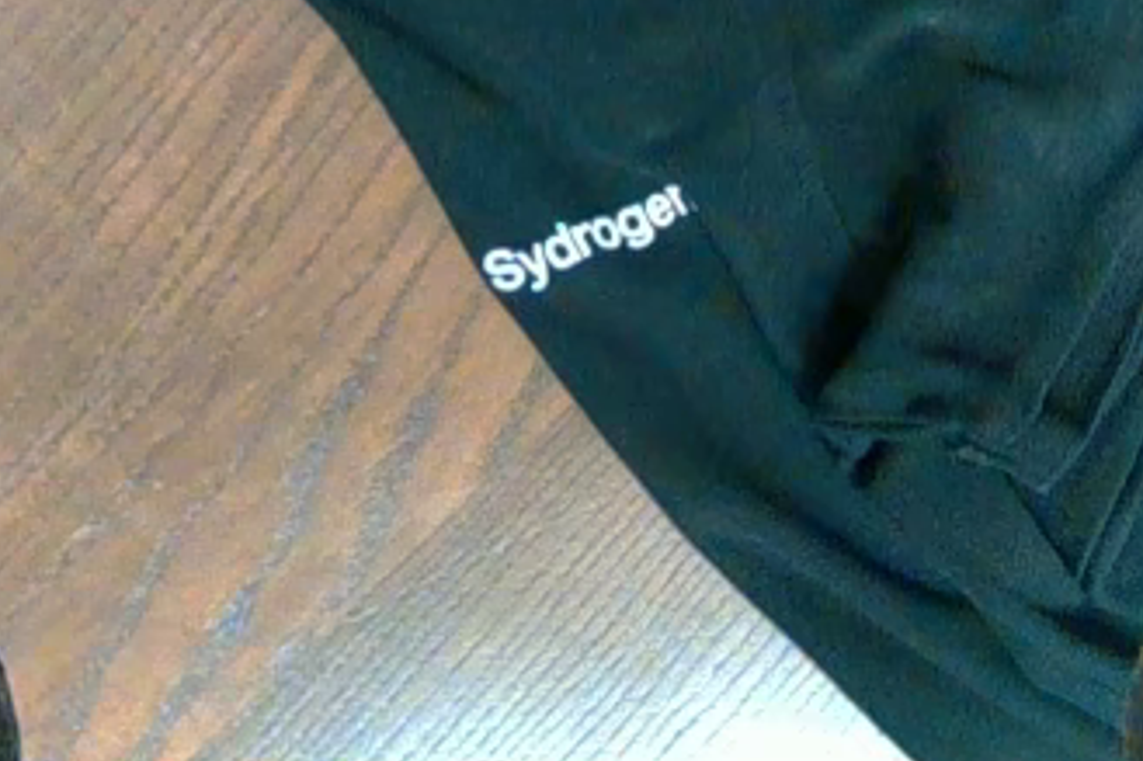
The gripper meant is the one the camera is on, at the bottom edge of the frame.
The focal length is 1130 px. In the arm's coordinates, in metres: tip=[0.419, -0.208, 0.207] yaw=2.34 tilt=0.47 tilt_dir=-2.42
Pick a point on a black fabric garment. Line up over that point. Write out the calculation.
Black fabric garment: pixel (898, 88)
Spot straight below the gripper: (542, 484)
Error right in the picture: about 0.093 m
Error up in the picture: about 0.106 m
Picture right, in the arm's axes = (cos(yaw), sin(yaw)) = (cos(2.34), sin(2.34)) = (-0.696, 0.718)
Picture up, in the arm's axes = (-sin(yaw), cos(yaw)) = (-0.718, -0.696)
Move = error right * picture right + error up * picture up = 0.093 * (-0.696, 0.718) + 0.106 * (-0.718, -0.696) = (-0.141, -0.007) m
New position = tip + move = (0.419, -0.208) + (-0.141, -0.007) = (0.278, -0.215) m
Length of the move = sqrt((-0.141)^2 + (-0.007)^2) = 0.141 m
Already lined up (within 0.02 m)? 0.141 >= 0.02, so no
